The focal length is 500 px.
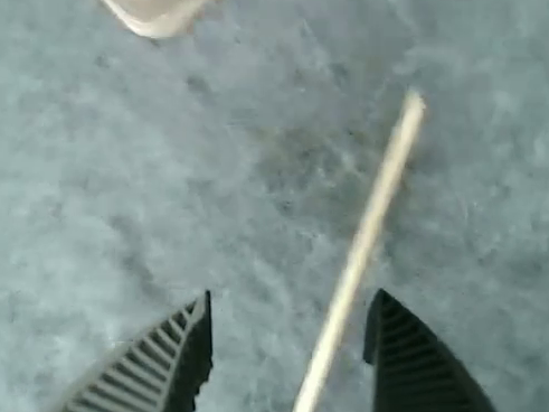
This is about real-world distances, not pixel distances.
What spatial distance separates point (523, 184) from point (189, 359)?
0.13 metres

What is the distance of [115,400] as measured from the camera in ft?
0.29

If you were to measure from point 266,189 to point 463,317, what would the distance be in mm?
86

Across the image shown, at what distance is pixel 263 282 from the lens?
0.20 m

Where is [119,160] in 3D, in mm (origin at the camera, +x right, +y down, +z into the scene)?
(-69, -20, 223)

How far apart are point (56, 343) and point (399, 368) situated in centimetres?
18.2

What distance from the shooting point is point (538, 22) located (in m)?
0.18

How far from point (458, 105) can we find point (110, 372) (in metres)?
0.15

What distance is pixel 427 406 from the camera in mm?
85

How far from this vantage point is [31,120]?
0.24 metres

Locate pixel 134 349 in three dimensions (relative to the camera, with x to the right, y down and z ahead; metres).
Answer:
(-0.028, 0.029, 0.101)

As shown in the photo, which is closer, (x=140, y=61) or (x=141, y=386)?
(x=141, y=386)

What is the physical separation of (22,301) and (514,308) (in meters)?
0.21

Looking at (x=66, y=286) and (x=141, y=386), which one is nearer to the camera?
(x=141, y=386)

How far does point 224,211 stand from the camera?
20.7 centimetres

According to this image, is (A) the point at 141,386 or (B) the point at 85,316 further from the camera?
(B) the point at 85,316

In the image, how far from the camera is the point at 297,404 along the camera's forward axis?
0.20m

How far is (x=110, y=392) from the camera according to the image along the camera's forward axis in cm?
8.9

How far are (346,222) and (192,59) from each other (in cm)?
9.4

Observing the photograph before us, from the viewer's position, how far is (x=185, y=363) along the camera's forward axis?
10.1 centimetres

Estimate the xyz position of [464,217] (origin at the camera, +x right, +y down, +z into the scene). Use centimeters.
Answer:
(6.7, 0.4, 18.2)
